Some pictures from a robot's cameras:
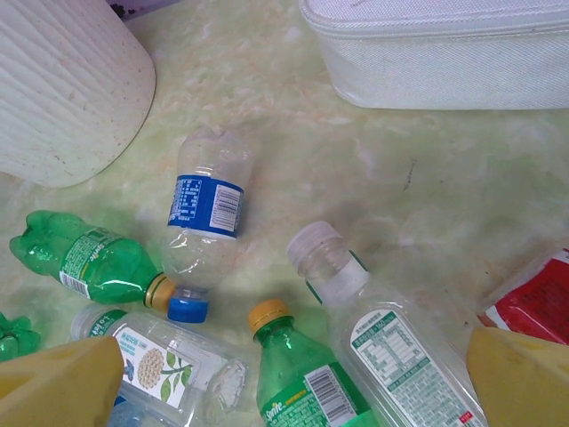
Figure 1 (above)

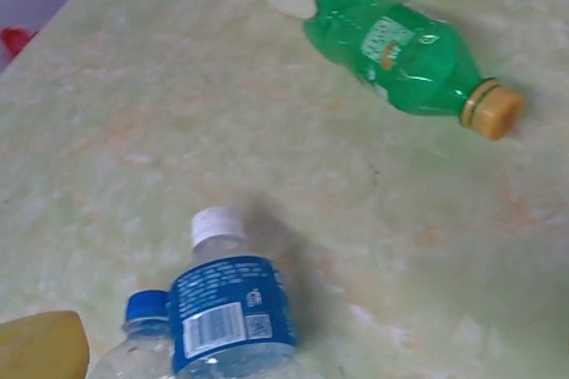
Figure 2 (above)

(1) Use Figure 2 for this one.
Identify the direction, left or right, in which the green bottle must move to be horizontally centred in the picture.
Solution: left
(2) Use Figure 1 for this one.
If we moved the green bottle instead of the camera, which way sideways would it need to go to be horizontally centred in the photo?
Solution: right
